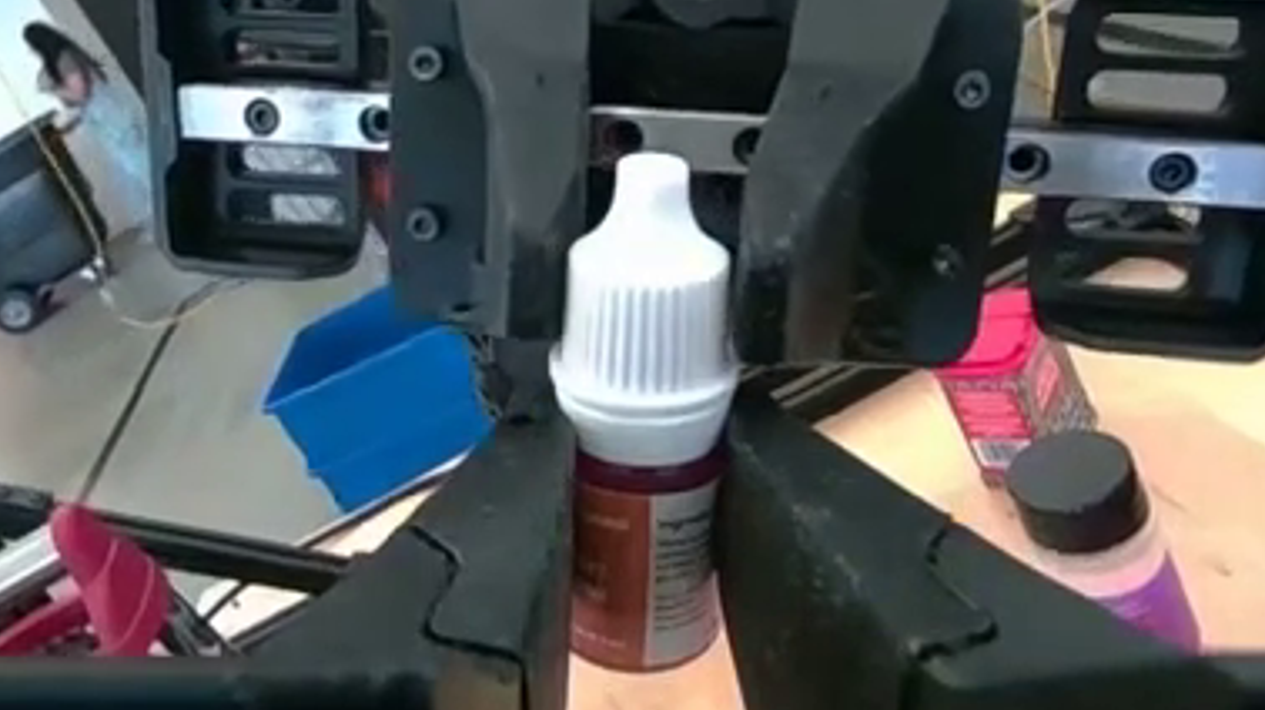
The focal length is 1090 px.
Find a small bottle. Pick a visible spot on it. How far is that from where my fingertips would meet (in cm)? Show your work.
Where the fingertips would meet: at (631, 431), depth ≈ 10.9 cm
Small bottle: at (644, 370), depth ≈ 9.6 cm
Ahead = object depth − fingertip depth = 9.6 − 10.9 = -1.3 cm
Right of the fingertips ≈ 0.0 cm
Down from the fingertips ≈ -0.8 cm
Straight-line distance = √(ahead² + right² + down²) = √((-1.3)² + 0.0² + (-0.8)²) = 1.5 cm
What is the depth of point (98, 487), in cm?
347.9
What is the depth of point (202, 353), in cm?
418.8
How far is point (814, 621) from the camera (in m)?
0.07
